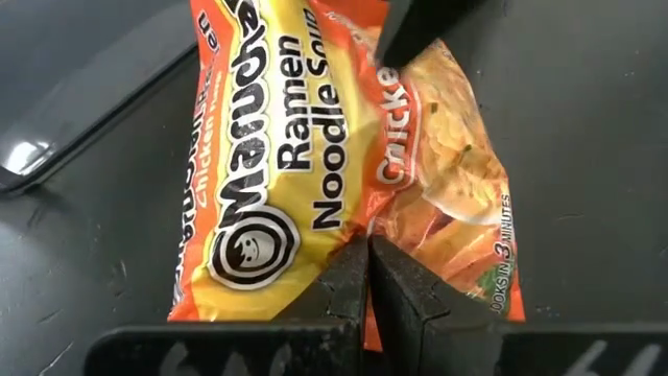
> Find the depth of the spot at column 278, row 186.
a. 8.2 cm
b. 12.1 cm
a
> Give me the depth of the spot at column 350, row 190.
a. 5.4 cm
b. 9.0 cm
b
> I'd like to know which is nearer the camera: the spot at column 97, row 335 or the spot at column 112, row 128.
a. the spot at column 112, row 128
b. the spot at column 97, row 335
b
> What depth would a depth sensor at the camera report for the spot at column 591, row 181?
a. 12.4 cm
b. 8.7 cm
a
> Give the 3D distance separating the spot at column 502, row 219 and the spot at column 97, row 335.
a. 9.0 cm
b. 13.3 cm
b
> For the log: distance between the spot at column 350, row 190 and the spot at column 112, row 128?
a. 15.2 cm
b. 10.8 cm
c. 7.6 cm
b
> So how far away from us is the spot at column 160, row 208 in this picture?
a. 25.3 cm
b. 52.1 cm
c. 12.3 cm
c
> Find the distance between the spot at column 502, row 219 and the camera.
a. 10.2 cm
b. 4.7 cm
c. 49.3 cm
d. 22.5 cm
a
